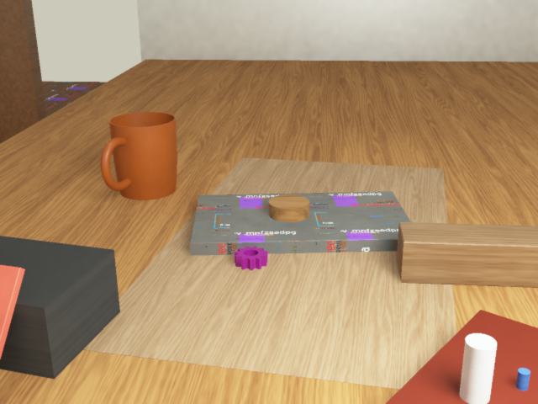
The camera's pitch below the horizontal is 21°.
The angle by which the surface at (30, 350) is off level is 90°.
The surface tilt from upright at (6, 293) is 38°.
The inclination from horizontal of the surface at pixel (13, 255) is 0°.
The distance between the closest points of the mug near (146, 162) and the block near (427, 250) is 29 cm.
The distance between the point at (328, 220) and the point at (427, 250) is 14 cm.
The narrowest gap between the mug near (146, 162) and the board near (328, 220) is 5 cm.
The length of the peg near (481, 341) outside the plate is 4 cm.
